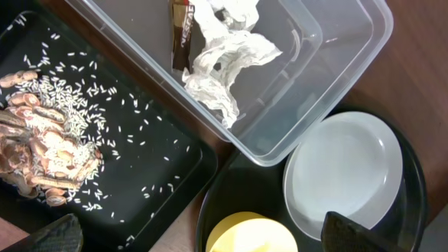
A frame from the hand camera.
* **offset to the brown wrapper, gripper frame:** Left 0.022 m; up 0.068 m; forward 0.205 m.
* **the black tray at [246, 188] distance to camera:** 0.334 m.
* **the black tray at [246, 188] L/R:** Right.
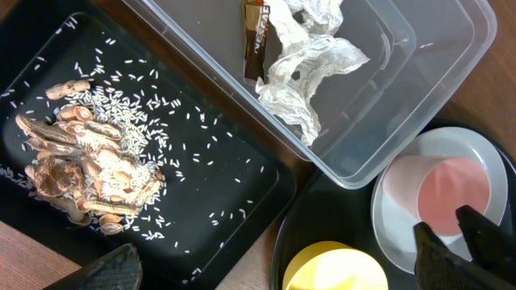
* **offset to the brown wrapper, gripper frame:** Left 0.021 m; up 0.078 m; forward 0.208 m.
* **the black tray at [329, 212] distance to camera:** 0.334 m.
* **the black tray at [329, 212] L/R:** Right.
